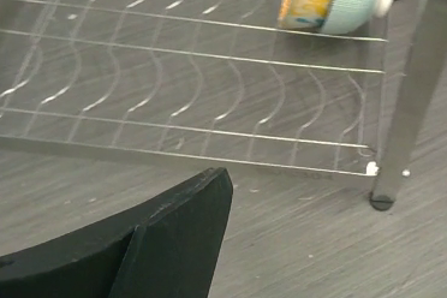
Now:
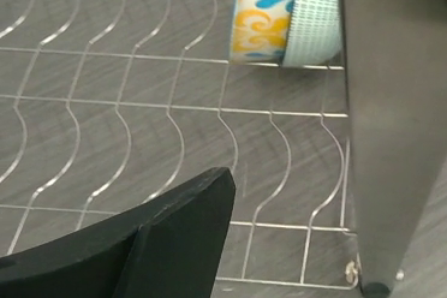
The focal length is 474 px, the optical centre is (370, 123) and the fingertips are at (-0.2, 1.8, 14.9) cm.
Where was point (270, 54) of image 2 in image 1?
[312, 21]
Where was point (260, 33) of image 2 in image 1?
[310, 2]
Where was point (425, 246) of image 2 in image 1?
[406, 174]
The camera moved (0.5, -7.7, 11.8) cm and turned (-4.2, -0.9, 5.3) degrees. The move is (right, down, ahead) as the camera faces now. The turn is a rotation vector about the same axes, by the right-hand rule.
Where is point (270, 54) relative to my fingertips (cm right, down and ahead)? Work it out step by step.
Match in image 1: (312, 21)
Lens distortion: small
Corrected for the turn = (312, 21) rotated by (4.2, 0.9, -5.3) degrees = (308, -10)
Shift in y = -10 - 54 = -64 px
Pixels from centre = -10 - 123 = -133 px
Depth = (focal length * move down - pixels from centre * move ahead) / shift = (474 * (-7.7) - (-133) * 11.8) / (-64) = (-3649.8 - (-1569.4)) / (-64) = -2080.4 / (-64) = 32.5 cm
Right of the camera = (x - centre x) * depth / focal length = (270 - 370) * 32.5 / 474 = -6.9 cm
Down from the camera = (y - centre y) * depth / focal length = (54 - 123) * 32.5 / 474 = -4.7 cm
Offset = (right, down, depth) - fingertips = (-6.9, -4.7, 32.5) - (-0.2, 1.8, 14.9) = (-6.7, -6.5, 17.6) cm
Would the fingertips close on that exact spot? no
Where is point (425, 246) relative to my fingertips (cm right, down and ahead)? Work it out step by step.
Match in image 1: (406, 174)
Lens distortion: small
Corrected for the turn = (406, 174) rotated by (4.2, 0.9, -5.3) degrees = (416, 135)
Shift in y = 135 - 246 = -111 px
Pixels from centre = 135 - 123 = 12 px
Depth = (focal length * move down - pixels from centre * move ahead) / shift = (474 * (-7.7) - 12 * 11.8) / (-111) = (-3649.8 - 141.6) / (-111) = -3791.4 / (-111) = 34.2 cm
Right of the camera = (x - centre x) * depth / focal length = (425 - 370) * 34.2 / 474 = 4.0 cm
Down from the camera = (y - centre y) * depth / focal length = (246 - 123) * 34.2 / 474 = 8.9 cm
Offset = (right, down, depth) - fingertips = (4.0, 8.9, 34.2) - (-0.2, 1.8, 14.9) = (4.2, 7.1, 19.3) cm
Would the fingertips close on that exact spot? no
